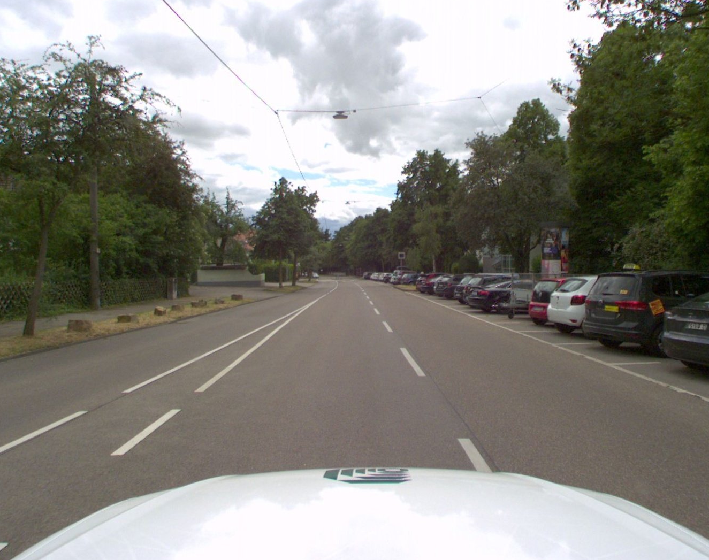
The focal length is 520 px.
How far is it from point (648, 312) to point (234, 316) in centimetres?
1442

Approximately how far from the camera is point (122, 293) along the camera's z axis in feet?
76.3

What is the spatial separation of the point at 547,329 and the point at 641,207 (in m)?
18.8

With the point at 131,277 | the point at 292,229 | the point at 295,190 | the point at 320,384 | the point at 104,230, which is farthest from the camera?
the point at 295,190

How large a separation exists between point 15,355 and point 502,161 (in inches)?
1041

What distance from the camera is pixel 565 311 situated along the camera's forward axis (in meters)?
12.5

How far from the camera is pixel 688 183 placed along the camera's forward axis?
1790cm

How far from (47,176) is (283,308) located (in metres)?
12.9

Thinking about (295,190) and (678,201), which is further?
(295,190)

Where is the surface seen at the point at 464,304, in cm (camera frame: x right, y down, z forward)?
(531, 117, 2512)

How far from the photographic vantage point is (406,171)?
59.2 meters

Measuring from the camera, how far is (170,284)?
28.2 meters

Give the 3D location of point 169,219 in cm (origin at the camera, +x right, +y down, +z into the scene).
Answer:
(-899, -293, 2526)

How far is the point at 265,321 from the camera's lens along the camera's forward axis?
57.5 ft

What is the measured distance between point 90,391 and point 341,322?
962 centimetres

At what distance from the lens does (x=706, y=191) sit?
17.9 m

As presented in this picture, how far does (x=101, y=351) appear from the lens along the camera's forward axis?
11066 millimetres

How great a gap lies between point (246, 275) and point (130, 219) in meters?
30.8

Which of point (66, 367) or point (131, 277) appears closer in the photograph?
point (66, 367)

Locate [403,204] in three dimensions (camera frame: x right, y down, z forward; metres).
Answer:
(5.55, -8.46, 58.49)

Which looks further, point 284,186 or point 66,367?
point 284,186

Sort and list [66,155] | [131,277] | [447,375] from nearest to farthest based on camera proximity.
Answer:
[447,375] → [66,155] → [131,277]

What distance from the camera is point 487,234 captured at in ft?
103
